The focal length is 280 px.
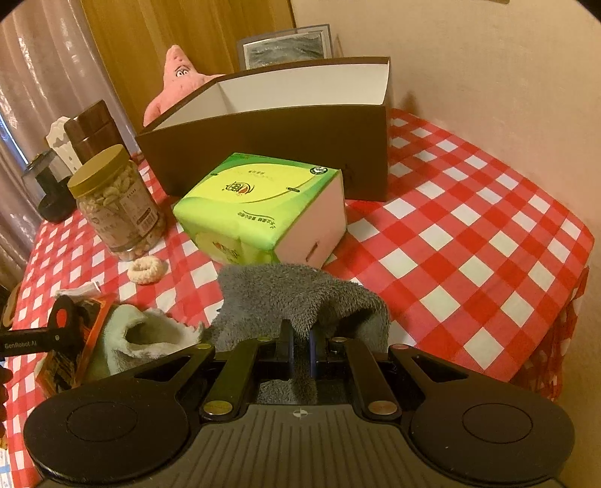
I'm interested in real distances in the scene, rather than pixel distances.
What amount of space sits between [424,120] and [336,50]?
29.9cm

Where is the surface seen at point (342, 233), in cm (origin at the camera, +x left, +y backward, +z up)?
(-4.3, -28.0, 2.7)

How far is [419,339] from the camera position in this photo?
0.669 feet

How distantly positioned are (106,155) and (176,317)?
236 millimetres

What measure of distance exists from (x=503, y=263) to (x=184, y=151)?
399mm

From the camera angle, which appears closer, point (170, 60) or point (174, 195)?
point (174, 195)

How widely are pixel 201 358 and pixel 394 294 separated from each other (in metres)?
0.192

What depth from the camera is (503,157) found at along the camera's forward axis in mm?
317

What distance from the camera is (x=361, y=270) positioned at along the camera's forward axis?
0.258 metres

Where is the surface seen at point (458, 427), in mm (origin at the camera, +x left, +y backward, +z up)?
(-34, -45, -36)

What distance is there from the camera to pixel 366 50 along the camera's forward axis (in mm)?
451

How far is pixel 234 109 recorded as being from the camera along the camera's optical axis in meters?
0.520

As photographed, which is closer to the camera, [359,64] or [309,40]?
[359,64]

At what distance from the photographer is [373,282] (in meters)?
0.248

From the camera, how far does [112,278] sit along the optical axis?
0.330 metres

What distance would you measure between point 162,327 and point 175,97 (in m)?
0.488

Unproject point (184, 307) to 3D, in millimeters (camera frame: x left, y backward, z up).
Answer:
(120, -273, -49)

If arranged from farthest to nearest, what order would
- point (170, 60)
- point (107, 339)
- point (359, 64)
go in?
1. point (170, 60)
2. point (359, 64)
3. point (107, 339)

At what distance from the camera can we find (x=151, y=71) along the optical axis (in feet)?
1.668

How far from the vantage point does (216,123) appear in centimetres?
28.3

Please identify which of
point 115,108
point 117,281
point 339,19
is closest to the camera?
point 117,281

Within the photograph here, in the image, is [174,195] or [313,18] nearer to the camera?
[174,195]

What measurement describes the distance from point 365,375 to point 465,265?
21.8cm
